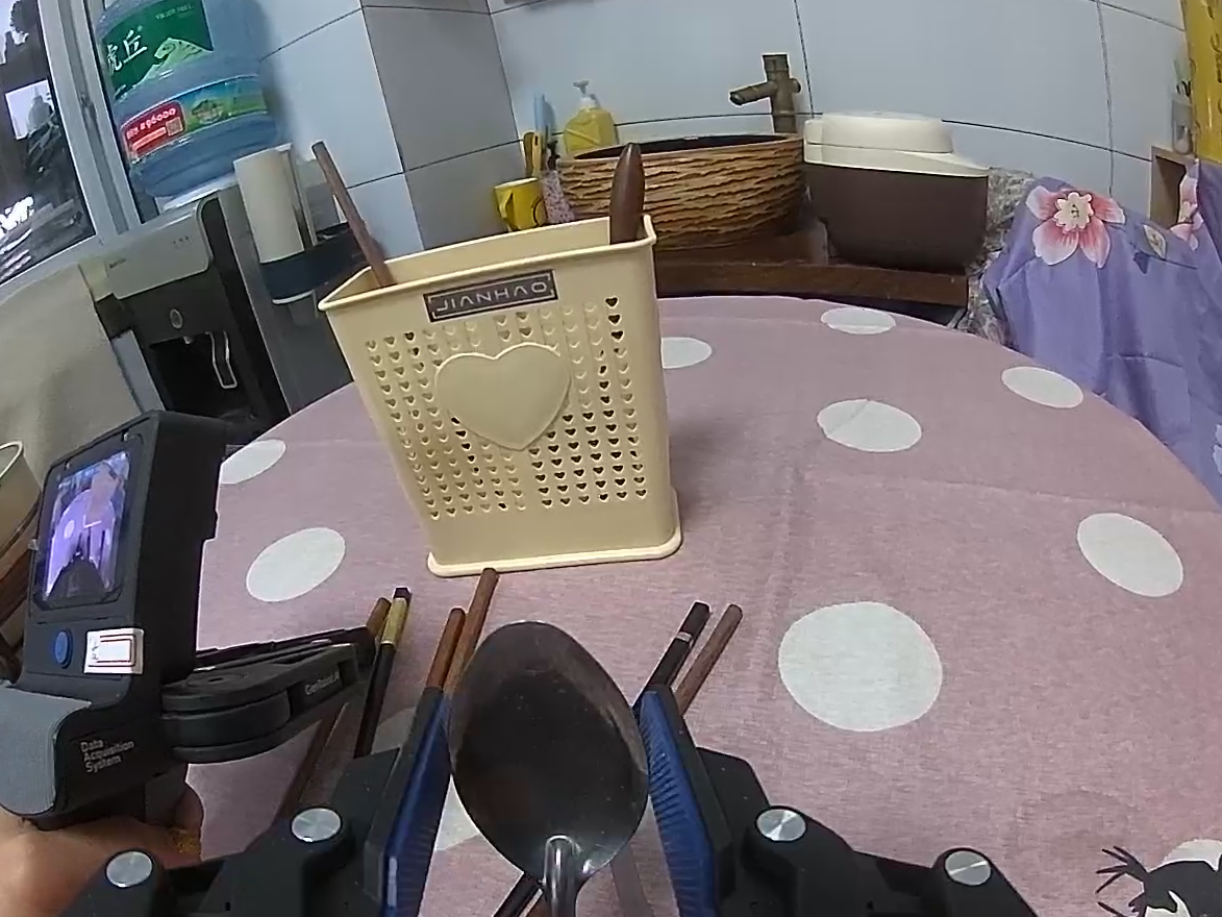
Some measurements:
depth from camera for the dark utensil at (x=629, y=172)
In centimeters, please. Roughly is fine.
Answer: 25 centimeters
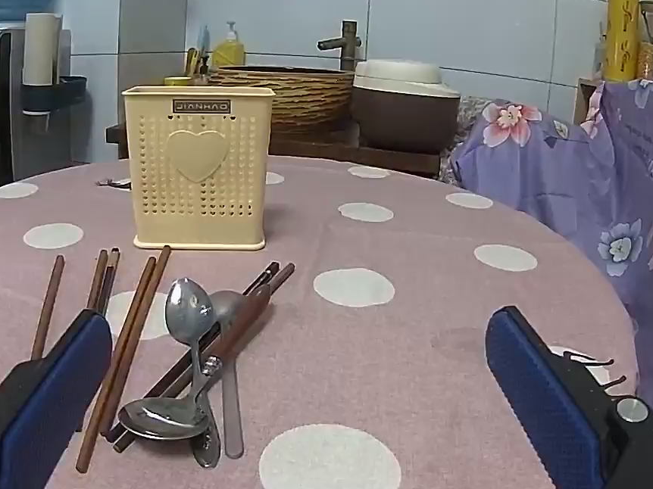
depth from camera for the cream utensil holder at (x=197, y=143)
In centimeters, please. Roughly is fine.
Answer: 42 centimeters
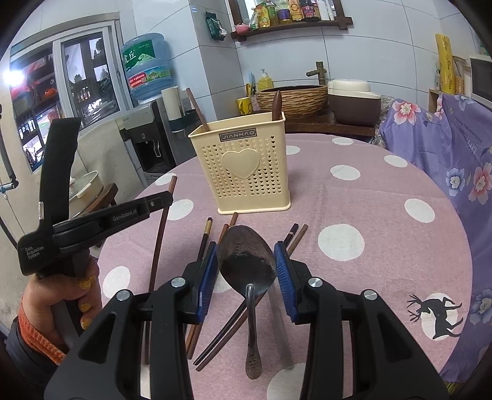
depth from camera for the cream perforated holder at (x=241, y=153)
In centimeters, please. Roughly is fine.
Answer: 26 centimeters
